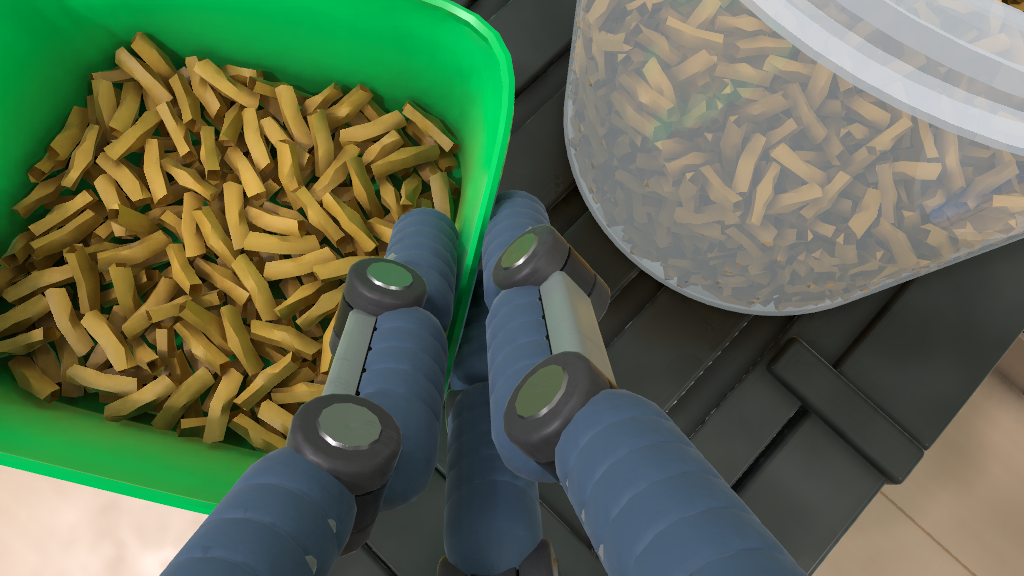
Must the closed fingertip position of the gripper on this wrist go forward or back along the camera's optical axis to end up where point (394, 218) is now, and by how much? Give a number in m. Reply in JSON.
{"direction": "forward", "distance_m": 0.030}

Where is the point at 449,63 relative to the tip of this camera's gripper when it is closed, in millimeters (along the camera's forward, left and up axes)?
(16, 7, 52)

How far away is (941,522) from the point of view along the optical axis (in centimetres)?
87.0

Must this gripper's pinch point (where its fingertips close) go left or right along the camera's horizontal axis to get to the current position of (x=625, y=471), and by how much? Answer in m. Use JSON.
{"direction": "right", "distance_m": 0.020}

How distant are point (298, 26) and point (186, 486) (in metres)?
0.114

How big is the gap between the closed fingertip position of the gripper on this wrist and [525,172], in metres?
0.135

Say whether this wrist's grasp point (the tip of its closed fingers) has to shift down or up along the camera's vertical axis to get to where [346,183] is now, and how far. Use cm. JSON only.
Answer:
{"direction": "up", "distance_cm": 2.6}

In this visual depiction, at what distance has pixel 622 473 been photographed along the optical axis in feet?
0.253

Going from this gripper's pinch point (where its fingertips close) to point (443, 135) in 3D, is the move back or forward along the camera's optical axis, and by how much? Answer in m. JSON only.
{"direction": "forward", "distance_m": 0.034}

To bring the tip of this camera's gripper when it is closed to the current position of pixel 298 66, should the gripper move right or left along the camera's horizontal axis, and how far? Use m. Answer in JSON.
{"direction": "left", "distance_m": 0.050}

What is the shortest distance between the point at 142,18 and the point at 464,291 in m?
0.123

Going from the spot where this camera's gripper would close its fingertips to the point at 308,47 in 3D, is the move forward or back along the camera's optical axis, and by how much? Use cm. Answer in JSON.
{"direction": "forward", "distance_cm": 2.7}

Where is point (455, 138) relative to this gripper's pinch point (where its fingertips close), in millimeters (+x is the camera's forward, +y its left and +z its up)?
(39, 8, 38)

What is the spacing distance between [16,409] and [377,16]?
0.127 metres

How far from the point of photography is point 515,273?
0.128m

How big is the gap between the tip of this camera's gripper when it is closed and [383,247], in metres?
0.044

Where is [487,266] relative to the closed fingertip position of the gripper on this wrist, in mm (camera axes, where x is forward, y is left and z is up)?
(-23, -3, 1)

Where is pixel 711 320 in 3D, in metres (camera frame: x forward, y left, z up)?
(0.282, -0.076, -0.012)

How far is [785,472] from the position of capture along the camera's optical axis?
0.269 meters

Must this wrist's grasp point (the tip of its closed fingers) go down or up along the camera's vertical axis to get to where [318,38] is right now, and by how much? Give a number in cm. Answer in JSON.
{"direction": "up", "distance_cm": 6.1}
